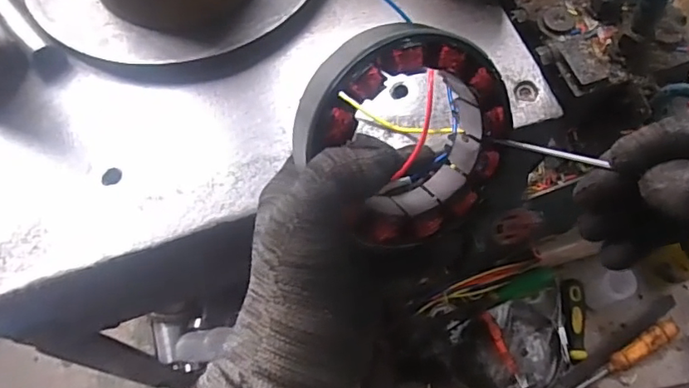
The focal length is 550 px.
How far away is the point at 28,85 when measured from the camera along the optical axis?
464 mm

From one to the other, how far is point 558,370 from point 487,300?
0.12 metres

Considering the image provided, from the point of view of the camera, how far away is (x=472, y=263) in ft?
2.62

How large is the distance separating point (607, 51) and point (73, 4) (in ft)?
1.66

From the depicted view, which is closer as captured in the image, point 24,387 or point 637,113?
point 637,113

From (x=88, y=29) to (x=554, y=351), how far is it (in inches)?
25.36

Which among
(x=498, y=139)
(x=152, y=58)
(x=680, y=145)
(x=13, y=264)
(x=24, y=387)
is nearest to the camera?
(x=680, y=145)

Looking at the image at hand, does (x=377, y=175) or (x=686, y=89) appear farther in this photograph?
(x=686, y=89)

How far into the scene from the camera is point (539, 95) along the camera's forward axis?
1.403ft

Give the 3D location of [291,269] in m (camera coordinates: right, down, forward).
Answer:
(-0.021, 0.031, 0.241)

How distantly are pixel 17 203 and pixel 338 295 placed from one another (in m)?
0.29

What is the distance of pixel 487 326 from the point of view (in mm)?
735

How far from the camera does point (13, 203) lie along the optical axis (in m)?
0.42

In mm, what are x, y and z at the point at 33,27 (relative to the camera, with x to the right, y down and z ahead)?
(-245, -135, 456)

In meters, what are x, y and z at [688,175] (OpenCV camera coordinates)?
(0.148, -0.008, 0.221)

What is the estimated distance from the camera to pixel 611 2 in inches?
20.62

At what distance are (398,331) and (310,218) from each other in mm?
521

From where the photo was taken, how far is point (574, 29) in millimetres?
548

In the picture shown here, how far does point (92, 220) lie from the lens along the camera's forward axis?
411 mm

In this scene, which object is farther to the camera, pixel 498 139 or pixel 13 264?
pixel 13 264

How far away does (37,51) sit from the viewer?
1.491 feet

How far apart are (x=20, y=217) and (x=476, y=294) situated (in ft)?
1.88

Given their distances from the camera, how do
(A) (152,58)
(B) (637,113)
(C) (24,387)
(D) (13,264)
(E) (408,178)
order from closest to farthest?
(E) (408,178) → (D) (13,264) → (A) (152,58) → (B) (637,113) → (C) (24,387)
